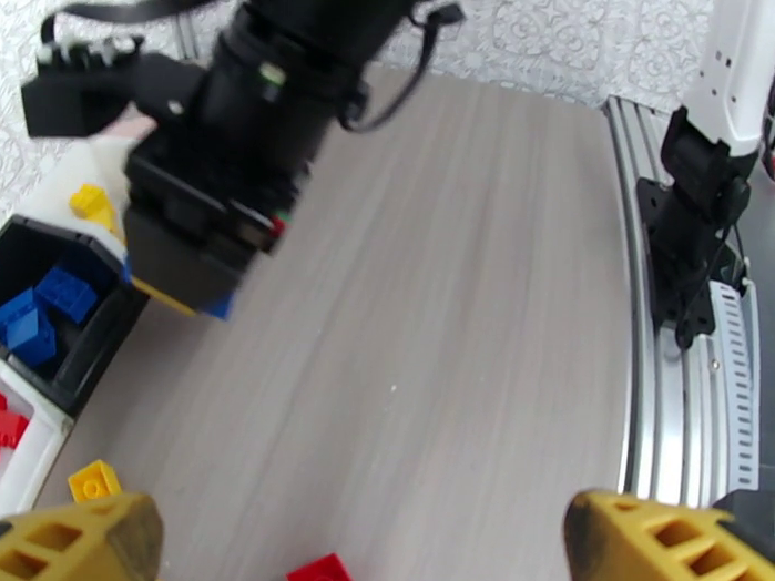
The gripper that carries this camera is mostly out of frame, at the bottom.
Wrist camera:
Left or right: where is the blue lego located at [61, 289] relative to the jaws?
left
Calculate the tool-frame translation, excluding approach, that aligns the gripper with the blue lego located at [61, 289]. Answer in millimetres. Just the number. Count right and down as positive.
[-265, 68]
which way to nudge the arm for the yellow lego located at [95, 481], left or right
left
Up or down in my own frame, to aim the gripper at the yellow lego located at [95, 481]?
down
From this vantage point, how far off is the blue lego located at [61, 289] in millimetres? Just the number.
352
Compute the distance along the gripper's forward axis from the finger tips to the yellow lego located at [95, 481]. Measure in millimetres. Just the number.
114
